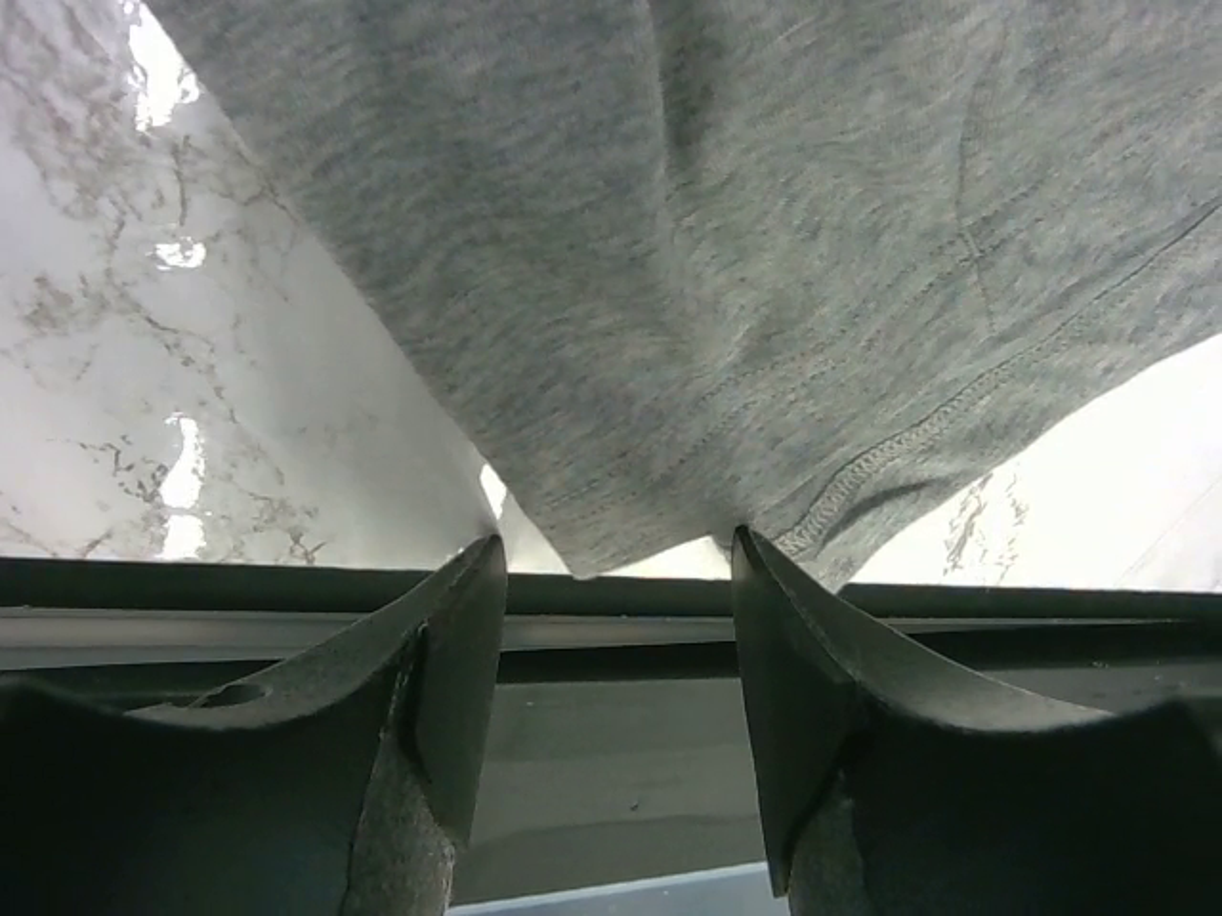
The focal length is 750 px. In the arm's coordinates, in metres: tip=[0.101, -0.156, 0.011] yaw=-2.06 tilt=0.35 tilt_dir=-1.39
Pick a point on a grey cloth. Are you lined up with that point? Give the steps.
Grey cloth: pixel (770, 266)
Spot straight below the gripper: (611, 550)
Gap right in the image ≈ 0.028 m
Gap up in the image ≈ 0.057 m
Image right, in the arm's axes = (cos(yaw), sin(yaw)) = (cos(-2.06), sin(-2.06)) = (-0.470, -0.883)
Image up, in the arm's axes = (-sin(yaw), cos(yaw)) = (0.883, -0.470)
Move = gap right × image right + gap up × image up = 0.028 × (-0.470, -0.883) + 0.057 × (0.883, -0.470) = (0.037, -0.052) m
Target = tip + move = (0.101, -0.156) + (0.037, -0.052) = (0.138, -0.208) m
Length of the move = √(0.037² + (-0.052)²) = 0.064 m
Lined up (within 0.02 m)? 0.064 ≥ 0.02, so no
